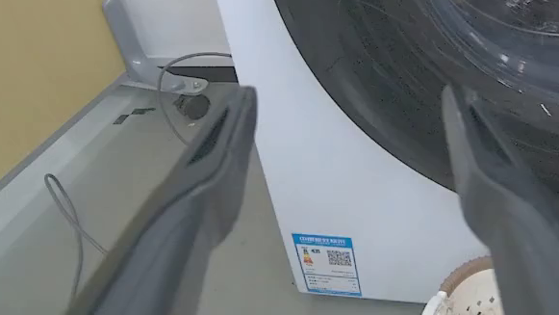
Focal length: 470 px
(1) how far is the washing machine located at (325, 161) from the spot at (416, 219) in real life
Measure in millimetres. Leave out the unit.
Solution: 112
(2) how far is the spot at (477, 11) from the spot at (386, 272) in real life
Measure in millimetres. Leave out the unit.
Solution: 319
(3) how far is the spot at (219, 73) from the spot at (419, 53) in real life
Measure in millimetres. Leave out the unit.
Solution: 808
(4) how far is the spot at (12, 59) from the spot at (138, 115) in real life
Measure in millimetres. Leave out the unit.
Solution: 303
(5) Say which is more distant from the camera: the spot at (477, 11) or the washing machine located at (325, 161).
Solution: washing machine located at (325, 161)
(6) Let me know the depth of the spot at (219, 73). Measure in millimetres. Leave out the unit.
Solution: 1107
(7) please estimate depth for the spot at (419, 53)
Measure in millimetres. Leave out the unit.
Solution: 345
